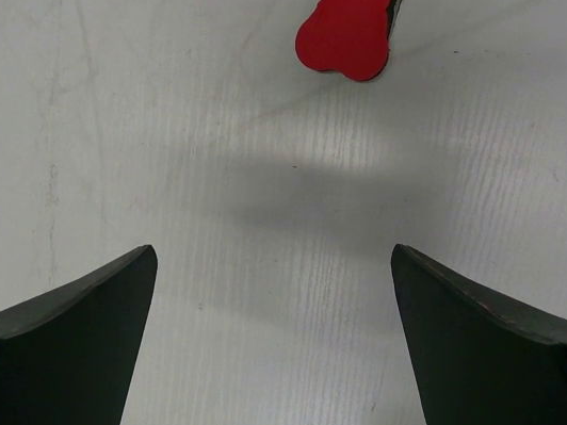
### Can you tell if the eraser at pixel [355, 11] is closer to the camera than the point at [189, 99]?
Yes.

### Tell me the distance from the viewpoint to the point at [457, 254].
197 millimetres.

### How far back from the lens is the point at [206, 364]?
241 millimetres.

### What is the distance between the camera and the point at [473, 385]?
90 millimetres.

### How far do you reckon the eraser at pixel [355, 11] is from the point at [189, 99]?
95 millimetres.

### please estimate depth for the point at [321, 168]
206 millimetres.

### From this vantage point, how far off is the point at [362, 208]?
204 millimetres.

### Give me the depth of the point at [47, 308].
89 millimetres.

